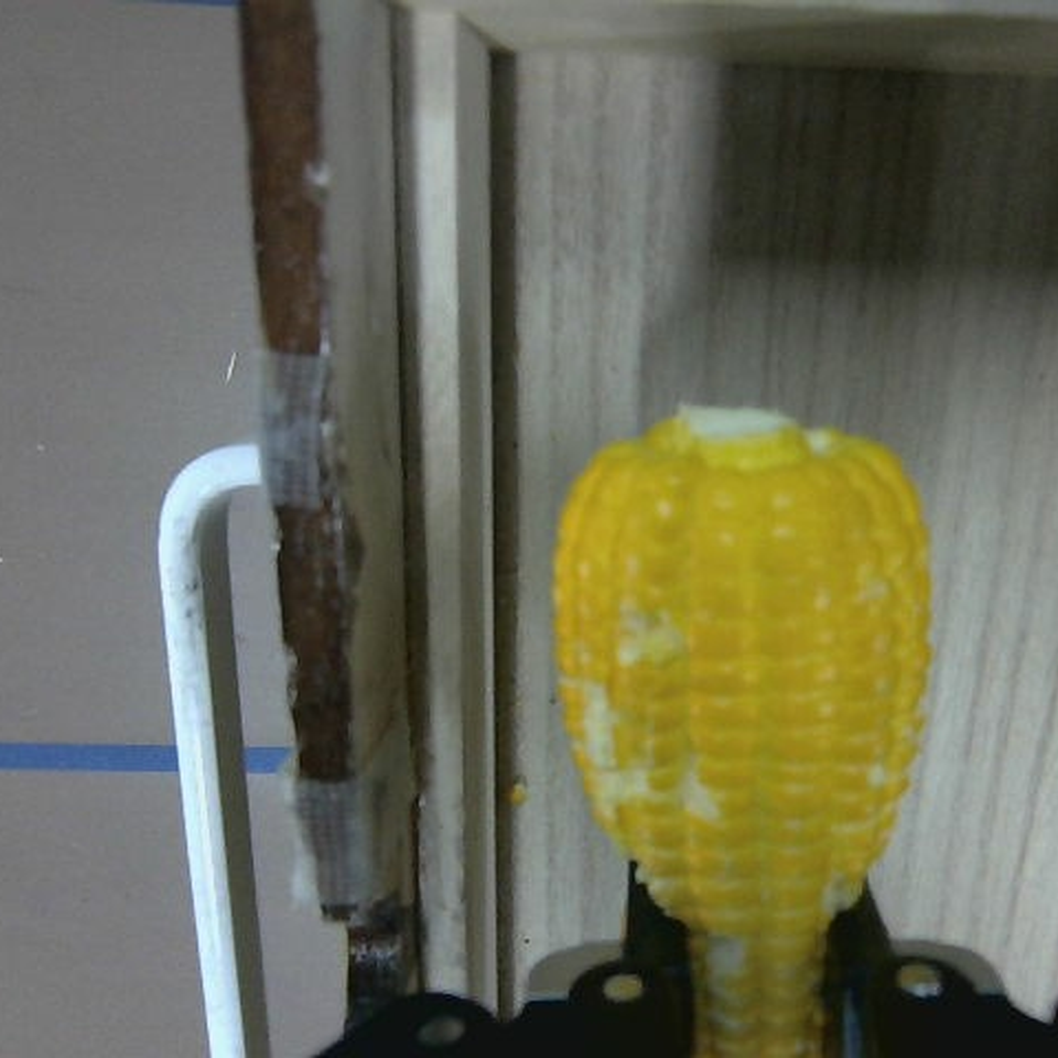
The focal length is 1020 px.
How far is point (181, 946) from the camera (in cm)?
37.0
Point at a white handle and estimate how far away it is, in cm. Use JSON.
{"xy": [197, 594], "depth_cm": 18.0}
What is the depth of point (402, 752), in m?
0.170
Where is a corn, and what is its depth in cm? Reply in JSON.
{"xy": [739, 594], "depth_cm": 11.7}
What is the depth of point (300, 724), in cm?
14.5
